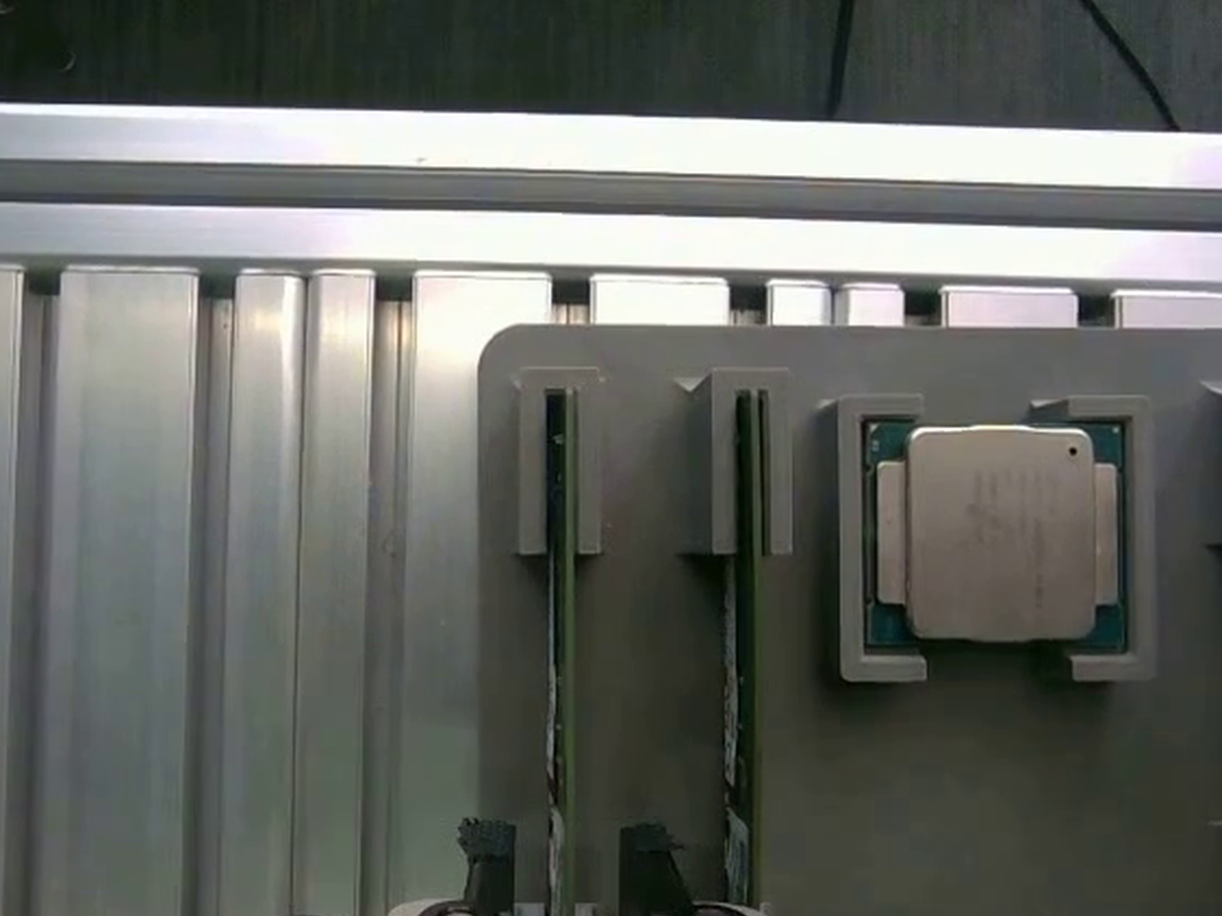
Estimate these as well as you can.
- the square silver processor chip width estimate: 4 centimeters
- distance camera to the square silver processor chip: 17 centimeters
